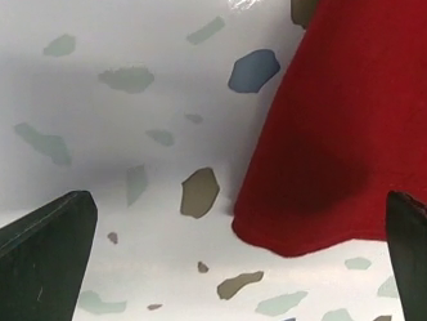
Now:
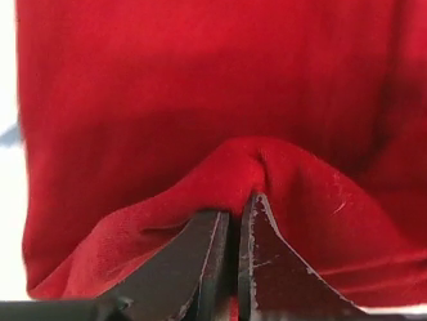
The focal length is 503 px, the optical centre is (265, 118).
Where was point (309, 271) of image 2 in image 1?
on the gripper
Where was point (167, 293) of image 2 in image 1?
on the gripper
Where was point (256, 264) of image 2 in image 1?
on the gripper
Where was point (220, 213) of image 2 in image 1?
on the gripper
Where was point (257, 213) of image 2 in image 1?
on the gripper
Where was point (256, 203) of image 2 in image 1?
on the gripper
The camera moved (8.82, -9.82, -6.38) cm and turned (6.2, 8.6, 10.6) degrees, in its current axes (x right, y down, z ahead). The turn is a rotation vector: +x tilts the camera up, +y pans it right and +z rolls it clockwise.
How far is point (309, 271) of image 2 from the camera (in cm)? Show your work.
In image 1: it moves with the camera, so can't triangulate
Depth ≈ 8.7 cm
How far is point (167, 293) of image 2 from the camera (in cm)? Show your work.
In image 1: it moves with the camera, so can't triangulate
Depth ≈ 7.6 cm
